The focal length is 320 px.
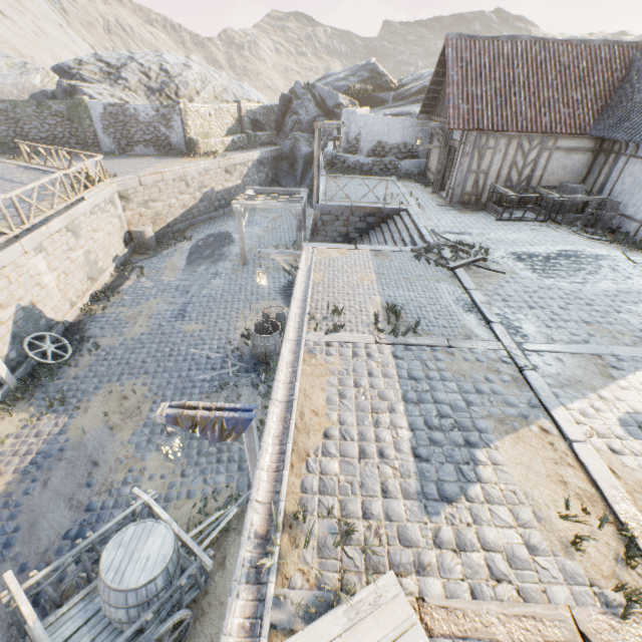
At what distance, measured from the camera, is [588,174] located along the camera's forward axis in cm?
1329

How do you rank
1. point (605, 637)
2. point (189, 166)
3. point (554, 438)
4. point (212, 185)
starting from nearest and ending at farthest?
point (605, 637) < point (554, 438) < point (189, 166) < point (212, 185)

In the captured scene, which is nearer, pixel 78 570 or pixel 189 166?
pixel 78 570

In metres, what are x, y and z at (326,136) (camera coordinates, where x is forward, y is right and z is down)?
(12.73, 0.22, -7.30)

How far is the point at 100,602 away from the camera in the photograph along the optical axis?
4.49 meters

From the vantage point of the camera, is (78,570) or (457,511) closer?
(457,511)

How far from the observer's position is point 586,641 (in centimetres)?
286

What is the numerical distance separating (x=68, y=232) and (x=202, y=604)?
42.1ft

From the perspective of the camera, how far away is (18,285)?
955cm

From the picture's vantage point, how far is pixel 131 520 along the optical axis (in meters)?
5.31

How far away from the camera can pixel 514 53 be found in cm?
1298

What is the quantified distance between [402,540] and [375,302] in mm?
4928

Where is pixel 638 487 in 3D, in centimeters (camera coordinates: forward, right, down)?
(405, 400, 209)

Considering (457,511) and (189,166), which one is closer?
(457,511)

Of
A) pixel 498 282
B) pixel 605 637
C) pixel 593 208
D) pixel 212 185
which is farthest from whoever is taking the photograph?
pixel 212 185

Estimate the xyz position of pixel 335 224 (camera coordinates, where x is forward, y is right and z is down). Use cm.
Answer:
(1443, 65, -435)

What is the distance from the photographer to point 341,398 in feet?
16.6

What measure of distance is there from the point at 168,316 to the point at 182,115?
1655 centimetres

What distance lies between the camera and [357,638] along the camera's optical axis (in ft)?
9.04

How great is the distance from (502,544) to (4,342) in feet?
40.2

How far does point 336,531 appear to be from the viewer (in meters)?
3.53

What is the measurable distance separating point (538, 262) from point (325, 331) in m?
7.39

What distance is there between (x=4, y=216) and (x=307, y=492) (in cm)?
1180
